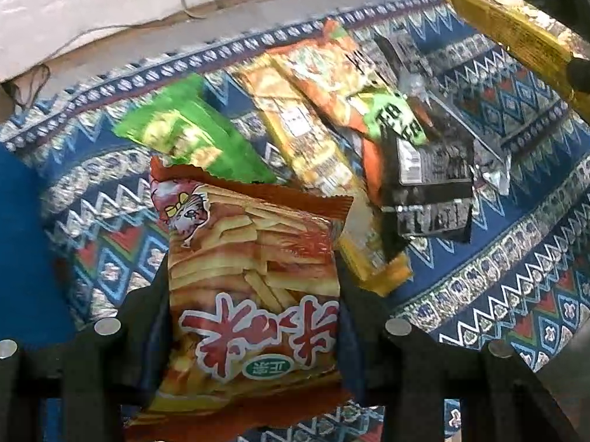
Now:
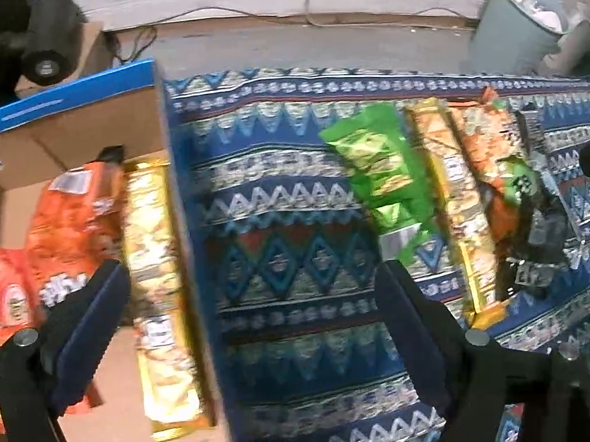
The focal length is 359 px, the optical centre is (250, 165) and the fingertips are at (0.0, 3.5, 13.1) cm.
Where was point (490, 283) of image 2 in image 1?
[372, 242]
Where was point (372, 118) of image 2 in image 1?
[173, 96]
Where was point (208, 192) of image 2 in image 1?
[50, 216]
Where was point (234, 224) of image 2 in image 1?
[72, 241]
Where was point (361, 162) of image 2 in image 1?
[161, 146]
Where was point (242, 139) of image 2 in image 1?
[70, 155]
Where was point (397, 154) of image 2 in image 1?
[194, 126]
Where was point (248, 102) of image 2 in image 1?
[72, 118]
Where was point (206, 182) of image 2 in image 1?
[48, 206]
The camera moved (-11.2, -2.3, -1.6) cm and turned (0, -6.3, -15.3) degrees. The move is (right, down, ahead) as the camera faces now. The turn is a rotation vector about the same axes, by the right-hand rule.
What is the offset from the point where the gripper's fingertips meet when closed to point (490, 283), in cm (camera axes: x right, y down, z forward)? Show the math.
Same point in image 1: (372, 242)
Lens distortion: too large to triangulate
Depth by eye ≈ 24.6 cm
Right of the camera ≈ 20.7 cm
Down from the camera ≈ 10.1 cm
Offset = (right, down, depth) - fingertips = (20.7, 10.1, 24.6) - (0.0, 3.5, 13.1) = (20.7, 6.6, 11.5) cm
Between the fingers? no
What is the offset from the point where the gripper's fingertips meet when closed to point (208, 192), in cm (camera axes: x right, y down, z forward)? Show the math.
Same point in image 1: (50, 216)
Lens distortion: too large to triangulate
Depth by eye ≈ 30.9 cm
Right of the camera = (x - centre x) × depth / focal length = (208 - 250) × 30.9 / 359 = -3.6 cm
Down from the camera = (y - centre y) × depth / focal length = (192 - 165) × 30.9 / 359 = 2.3 cm
Offset = (right, down, depth) - fingertips = (-3.6, 2.3, 30.9) - (0.0, 3.5, 13.1) = (-3.6, -1.2, 17.8) cm
Between the fingers? no
